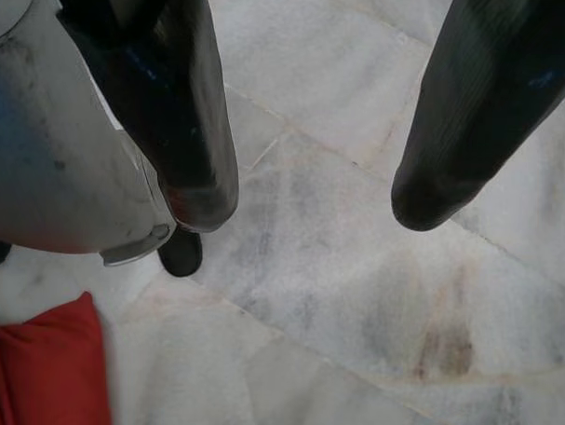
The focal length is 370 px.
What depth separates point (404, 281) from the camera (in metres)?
0.620

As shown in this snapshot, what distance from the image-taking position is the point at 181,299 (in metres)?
0.586

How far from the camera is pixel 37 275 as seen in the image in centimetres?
57.4

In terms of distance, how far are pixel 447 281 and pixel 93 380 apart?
578 millimetres

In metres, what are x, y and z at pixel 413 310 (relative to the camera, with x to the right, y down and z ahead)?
(0.223, 0.167, 0.617)

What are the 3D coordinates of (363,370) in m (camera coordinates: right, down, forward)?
(0.134, 0.261, 0.598)

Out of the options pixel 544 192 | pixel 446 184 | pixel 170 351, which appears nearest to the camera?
pixel 446 184

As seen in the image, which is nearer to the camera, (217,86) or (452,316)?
(217,86)

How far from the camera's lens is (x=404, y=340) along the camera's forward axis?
2.000 feet

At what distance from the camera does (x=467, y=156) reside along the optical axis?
68 millimetres

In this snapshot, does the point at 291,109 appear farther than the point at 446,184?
Yes

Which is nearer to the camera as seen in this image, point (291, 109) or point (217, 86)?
point (217, 86)

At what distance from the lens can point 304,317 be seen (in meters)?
0.600

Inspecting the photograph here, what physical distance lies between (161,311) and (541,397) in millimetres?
661

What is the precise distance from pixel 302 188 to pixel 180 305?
0.274m

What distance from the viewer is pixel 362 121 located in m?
0.642

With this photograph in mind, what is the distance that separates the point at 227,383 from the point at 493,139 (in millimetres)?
601

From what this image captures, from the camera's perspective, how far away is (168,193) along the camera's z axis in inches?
3.14

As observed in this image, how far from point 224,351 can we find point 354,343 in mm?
212

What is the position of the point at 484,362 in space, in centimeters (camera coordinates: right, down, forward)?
(34.7, 25.7, 61.7)

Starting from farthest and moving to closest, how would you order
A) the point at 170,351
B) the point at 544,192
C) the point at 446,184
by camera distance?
the point at 544,192 > the point at 170,351 > the point at 446,184

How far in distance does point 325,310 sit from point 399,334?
0.438ft

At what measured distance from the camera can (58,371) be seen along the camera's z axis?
1.637 feet
